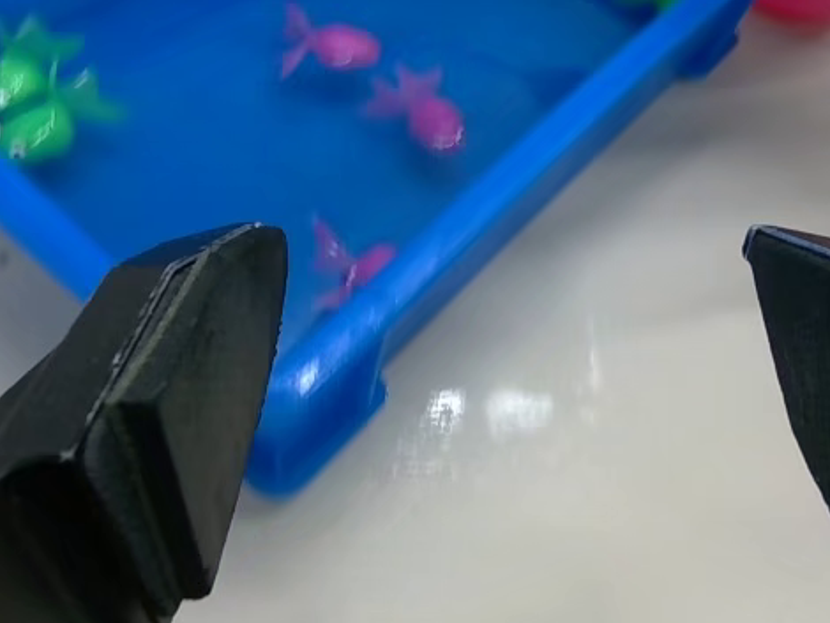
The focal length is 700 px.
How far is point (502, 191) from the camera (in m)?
0.167
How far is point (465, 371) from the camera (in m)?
0.231
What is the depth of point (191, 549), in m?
0.066
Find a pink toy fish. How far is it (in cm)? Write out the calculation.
Pixel: (345, 48)
Opposite edges: (294, 42), (380, 49)
Apparent size = sqrt((380 - 294)^2 + (49 - 42)^2) = 86 px
True size: about 3.2 cm
Depth = focal length * true size / apparent size = 700 * 3.2 / 86 = 26.0 cm
